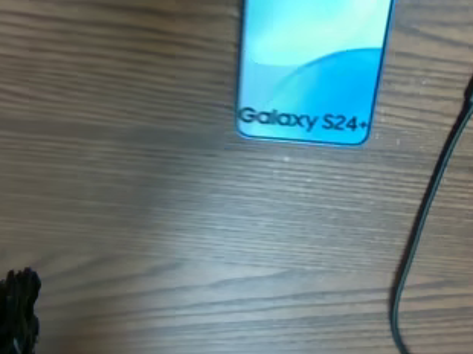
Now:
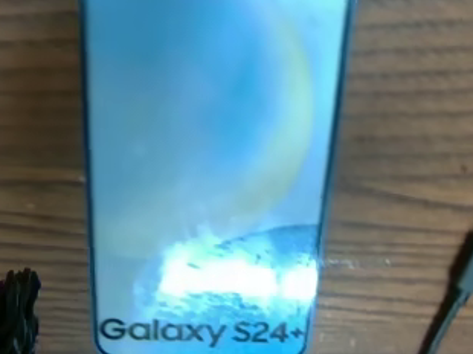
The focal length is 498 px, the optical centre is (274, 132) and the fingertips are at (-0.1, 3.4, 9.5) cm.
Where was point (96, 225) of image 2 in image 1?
[245, 40]
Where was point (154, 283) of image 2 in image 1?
[276, 84]
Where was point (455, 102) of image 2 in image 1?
out of view
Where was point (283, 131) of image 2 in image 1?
out of view
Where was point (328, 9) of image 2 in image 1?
out of view
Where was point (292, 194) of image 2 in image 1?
[366, 26]
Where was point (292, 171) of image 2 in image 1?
[367, 10]
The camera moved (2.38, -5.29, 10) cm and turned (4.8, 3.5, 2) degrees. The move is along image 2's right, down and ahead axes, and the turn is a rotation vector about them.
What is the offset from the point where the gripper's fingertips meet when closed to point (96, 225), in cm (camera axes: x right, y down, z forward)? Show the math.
Match in image 1: (245, 40)
Lens distortion: small
Corrected for the turn = (245, 40) rotated by (-4.8, -3.5, -2) degrees = (212, 84)
Parallax in y = 84 - 225 = -141 px
Pixels from centre = 84 - 132 = -48 px
Depth = (focal length * move down - pixels from centre * move ahead) / parallax = (498 * (-5.29) - (-48) * 10) / (-141) = (-2634.42 - (-480)) / (-141) = -2154.42 / (-141) = 15.3 cm
Right of the camera = (x - centre x) * depth / focal length = (96 - 274) * 15.3 / 498 = -5.5 cm
Down from the camera = (y - centre y) * depth / focal length = (225 - 132) * 15.3 / 498 = 2.9 cm
From the fingertips = (right, down, depth) - fingertips = (-5.5, 2.9, 15.3) - (-0.1, 3.4, 9.5) = (-5.4, -0.5, 5.8) cm
Between the fingers? no
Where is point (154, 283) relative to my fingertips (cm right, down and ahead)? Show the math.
Match in image 1: (276, 84)
Lens distortion: small
Corrected for the turn = (276, 84) rotated by (-4.8, -3.5, -2) degrees = (245, 126)
Parallax in y = 126 - 283 = -157 px
Pixels from centre = 126 - 132 = -6 px
Depth = (focal length * move down - pixels from centre * move ahead) / parallax = (498 * (-5.29) - (-6) * 10) / (-157) = (-2634.42 - (-60)) / (-157) = -2574.42 / (-157) = 16.4 cm
Right of the camera = (x - centre x) * depth / focal length = (154 - 274) * 16.4 / 498 = -4.0 cm
Down from the camera = (y - centre y) * depth / focal length = (283 - 132) * 16.4 / 498 = 5.0 cm
From the fingertips = (right, down, depth) - fingertips = (-4.0, 5.0, 16.4) - (-0.1, 3.4, 9.5) = (-3.9, 1.6, 6.9) cm
Between the fingers? no
